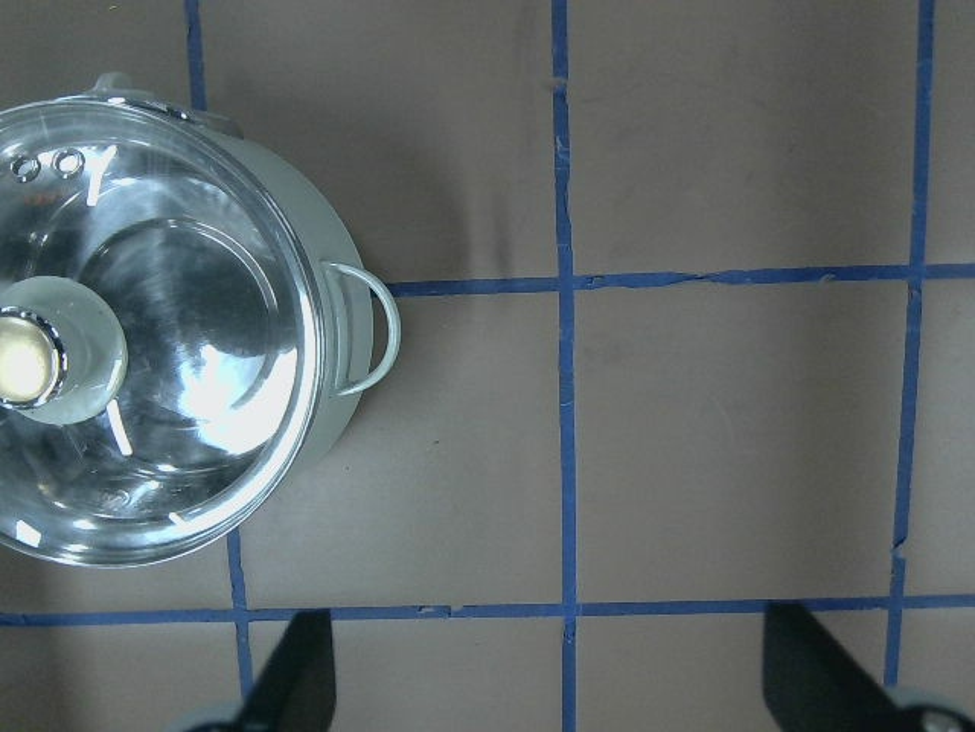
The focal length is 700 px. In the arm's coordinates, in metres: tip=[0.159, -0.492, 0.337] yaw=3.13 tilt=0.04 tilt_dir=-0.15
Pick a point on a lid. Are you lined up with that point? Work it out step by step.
Lid: at (124, 205)
Spot straight below the gripper: (527, 406)
Error right in the image ≈ -0.235 m
Error up in the image ≈ 0.134 m
Image right, in the arm's axes = (cos(yaw), sin(yaw)) = (cos(3.13), sin(3.13)) = (-1.000, 0.012)
Image up, in the arm's axes = (-sin(yaw), cos(yaw)) = (-0.012, -1.000)
Move = error right × image right + error up × image up = -0.235 × (-1.000, 0.012) + 0.134 × (-0.012, -1.000) = (0.233, -0.137) m
Target = tip + move = (0.159, -0.492) + (0.233, -0.137) = (0.392, -0.629) m
Length of the move = √(0.233² + (-0.137)²) = 0.270 m
Lined up (within 0.02 m)? 0.270 ≥ 0.02, so no
